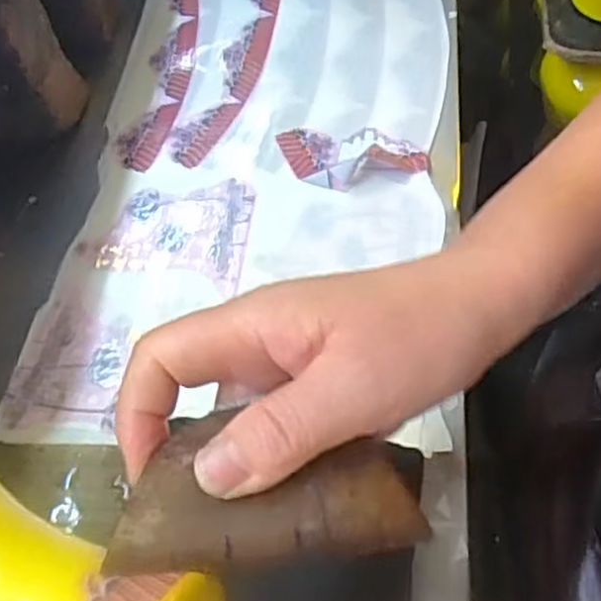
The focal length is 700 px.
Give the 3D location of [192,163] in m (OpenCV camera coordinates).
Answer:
(-0.074, -0.095, 0.483)

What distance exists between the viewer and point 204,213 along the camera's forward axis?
0.46 m

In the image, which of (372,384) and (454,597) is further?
(454,597)

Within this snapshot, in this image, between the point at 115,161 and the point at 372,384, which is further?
the point at 115,161

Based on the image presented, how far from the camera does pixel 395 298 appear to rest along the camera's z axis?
230 millimetres

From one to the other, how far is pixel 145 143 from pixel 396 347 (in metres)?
0.33

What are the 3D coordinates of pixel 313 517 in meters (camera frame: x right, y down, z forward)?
(0.005, 0.064, 0.220)

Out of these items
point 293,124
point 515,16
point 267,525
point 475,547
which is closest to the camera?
point 267,525

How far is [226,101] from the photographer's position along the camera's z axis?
19.84 inches

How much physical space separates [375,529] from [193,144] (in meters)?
0.34

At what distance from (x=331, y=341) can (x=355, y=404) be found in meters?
0.02

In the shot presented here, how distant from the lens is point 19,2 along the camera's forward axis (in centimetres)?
41.7

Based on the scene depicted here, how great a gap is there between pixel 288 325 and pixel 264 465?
0.04 m

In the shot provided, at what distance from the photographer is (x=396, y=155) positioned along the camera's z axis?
457 millimetres

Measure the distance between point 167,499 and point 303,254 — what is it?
233mm

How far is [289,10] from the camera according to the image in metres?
0.52

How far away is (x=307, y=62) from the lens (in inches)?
19.88

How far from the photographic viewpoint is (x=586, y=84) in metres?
0.66

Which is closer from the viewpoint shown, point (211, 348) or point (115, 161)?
point (211, 348)

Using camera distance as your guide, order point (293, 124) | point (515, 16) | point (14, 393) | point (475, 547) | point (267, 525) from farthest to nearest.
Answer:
point (515, 16) > point (293, 124) > point (14, 393) > point (475, 547) > point (267, 525)

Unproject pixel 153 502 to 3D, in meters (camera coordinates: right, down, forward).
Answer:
(-0.042, 0.059, 0.222)

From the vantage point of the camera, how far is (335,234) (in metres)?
0.44

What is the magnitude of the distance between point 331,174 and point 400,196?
4.8cm
